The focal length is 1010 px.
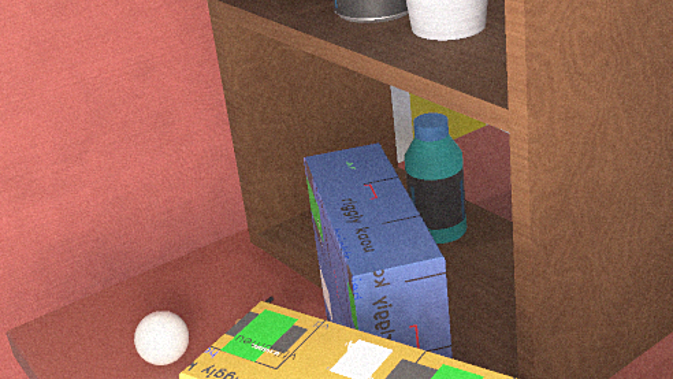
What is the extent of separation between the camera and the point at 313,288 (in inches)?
35.33

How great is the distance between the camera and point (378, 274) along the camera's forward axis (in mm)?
585

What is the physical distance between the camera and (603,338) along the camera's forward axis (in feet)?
2.380

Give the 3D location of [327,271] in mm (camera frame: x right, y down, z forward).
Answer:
(-6, 57, 713)

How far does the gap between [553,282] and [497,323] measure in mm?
143

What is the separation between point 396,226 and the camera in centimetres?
62.5

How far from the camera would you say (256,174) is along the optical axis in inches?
36.79

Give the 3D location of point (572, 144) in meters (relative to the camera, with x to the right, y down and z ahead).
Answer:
(0.147, -0.028, 0.626)

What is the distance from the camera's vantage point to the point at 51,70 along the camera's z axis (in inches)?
43.03

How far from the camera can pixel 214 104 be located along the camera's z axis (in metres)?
1.219

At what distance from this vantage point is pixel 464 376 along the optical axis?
45.8cm

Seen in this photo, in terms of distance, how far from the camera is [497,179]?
102.7 centimetres

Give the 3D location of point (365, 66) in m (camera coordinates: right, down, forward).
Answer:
(0.021, -0.086, 0.707)
